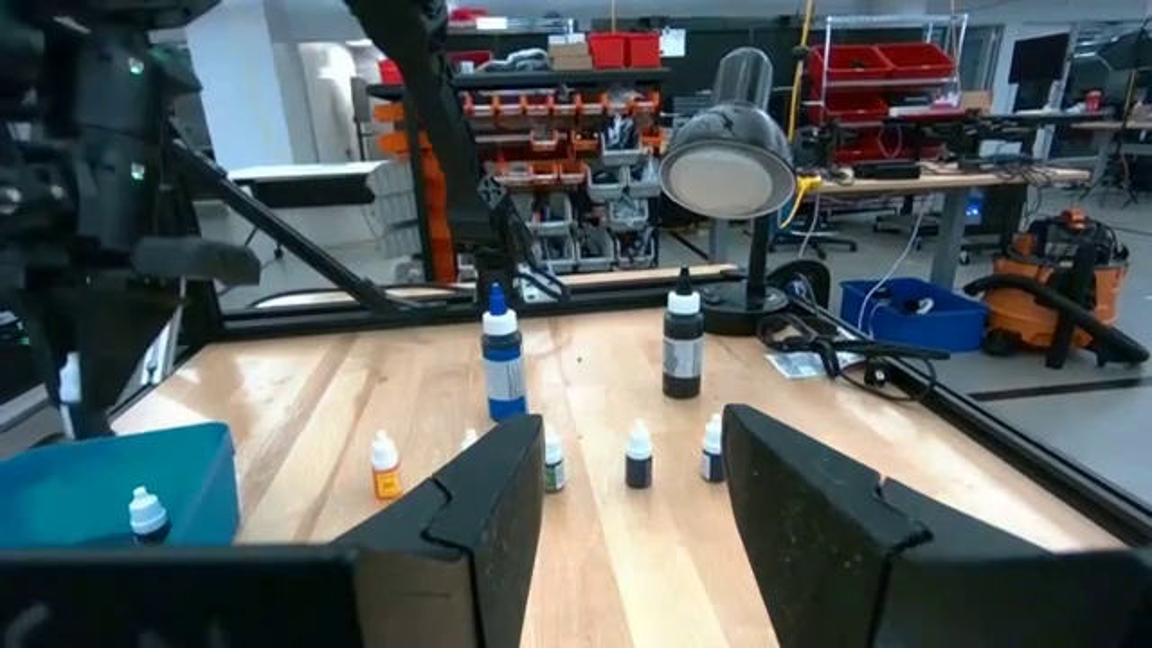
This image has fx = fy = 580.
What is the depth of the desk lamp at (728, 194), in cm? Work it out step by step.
Real size: about 10.9 cm
Edge pixels: (682, 205), (795, 180)
Size in pixels = sqrt((795 - 682)^2 + (205 - 180)^2) = 116 px
Distance = focal length * real size / size in pixels = 580 * 10.9 / 116 = 54.5 cm
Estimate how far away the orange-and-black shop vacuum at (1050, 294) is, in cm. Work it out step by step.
Real size: about 56.3 cm
Edge pixels: (1035, 222), (1064, 361)
Size in pixels = sqrt((1064 - 1035)^2 + (361 - 222)^2) = 142 px
Distance = focal length * real size / size in pixels = 580 * 56.3 / 142 = 230.0 cm
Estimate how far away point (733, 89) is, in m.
0.571
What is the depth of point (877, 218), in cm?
388.4
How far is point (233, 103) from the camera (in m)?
3.683
